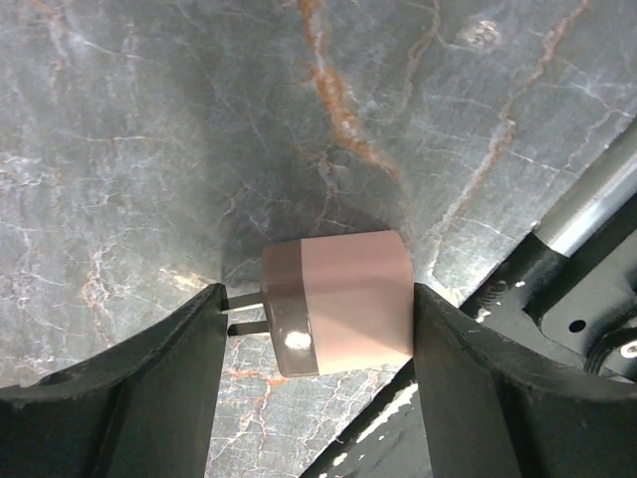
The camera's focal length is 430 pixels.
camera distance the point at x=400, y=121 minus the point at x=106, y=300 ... -0.034 m
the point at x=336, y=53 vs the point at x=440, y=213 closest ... the point at x=336, y=53
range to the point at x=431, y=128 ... 0.127 m
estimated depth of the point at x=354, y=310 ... 0.127 m
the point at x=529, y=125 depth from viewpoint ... 0.126 m
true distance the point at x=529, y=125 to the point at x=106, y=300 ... 0.156 m
